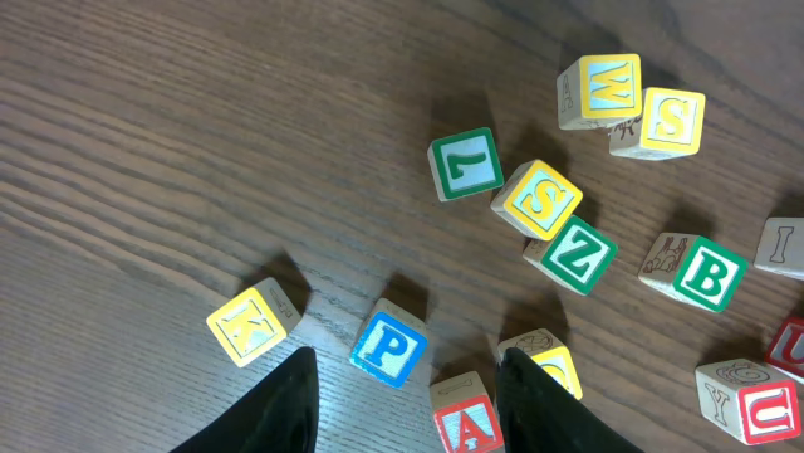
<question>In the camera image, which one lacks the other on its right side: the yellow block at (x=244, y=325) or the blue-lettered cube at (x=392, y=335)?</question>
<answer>the blue-lettered cube</answer>
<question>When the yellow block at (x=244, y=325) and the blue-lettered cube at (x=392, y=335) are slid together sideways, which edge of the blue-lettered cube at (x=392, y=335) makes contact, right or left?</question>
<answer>left</answer>
